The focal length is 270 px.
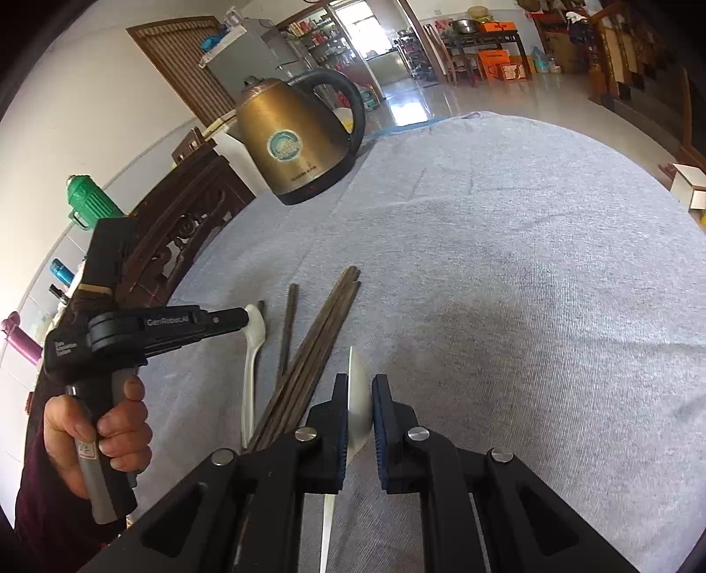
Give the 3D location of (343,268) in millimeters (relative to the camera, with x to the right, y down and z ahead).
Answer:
(-13, -41, 262)

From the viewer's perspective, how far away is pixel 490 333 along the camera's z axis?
0.16 meters

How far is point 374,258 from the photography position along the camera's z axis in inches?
9.81

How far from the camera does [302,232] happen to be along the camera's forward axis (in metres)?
0.34

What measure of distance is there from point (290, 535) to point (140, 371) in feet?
1.77

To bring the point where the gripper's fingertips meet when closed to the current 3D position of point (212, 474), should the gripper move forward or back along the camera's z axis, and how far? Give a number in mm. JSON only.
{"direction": "back", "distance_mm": 75}

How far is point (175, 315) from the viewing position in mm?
155

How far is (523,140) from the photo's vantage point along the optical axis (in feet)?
0.85

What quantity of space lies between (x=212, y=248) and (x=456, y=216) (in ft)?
1.63

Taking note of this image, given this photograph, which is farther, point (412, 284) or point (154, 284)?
point (154, 284)

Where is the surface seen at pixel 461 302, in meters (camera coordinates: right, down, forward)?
(0.073, -0.006, 0.182)

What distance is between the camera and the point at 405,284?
0.21 m

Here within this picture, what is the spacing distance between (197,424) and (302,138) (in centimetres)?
39.7

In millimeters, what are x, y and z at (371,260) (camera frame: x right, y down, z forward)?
(13, -47, 250)

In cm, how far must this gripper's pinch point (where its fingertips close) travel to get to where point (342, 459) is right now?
6.0

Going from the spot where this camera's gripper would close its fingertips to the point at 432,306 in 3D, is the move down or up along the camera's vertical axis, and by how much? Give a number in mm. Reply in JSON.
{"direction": "up", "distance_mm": 40}

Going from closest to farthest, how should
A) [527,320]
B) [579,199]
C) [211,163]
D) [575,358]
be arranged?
1. [575,358]
2. [527,320]
3. [579,199]
4. [211,163]

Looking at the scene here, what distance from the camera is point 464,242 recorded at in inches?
8.29

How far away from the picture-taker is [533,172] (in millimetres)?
219

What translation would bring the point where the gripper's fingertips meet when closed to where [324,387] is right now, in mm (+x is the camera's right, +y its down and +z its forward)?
(-26, 20, 67)

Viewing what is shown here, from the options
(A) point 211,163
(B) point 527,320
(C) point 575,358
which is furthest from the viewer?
(A) point 211,163

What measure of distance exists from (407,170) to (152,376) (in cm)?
50.7

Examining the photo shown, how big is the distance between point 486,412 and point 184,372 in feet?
1.14

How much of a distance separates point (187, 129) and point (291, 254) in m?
2.23

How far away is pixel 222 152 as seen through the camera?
3.985 feet

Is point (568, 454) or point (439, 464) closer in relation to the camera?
point (439, 464)

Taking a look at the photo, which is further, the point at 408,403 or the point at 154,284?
the point at 154,284
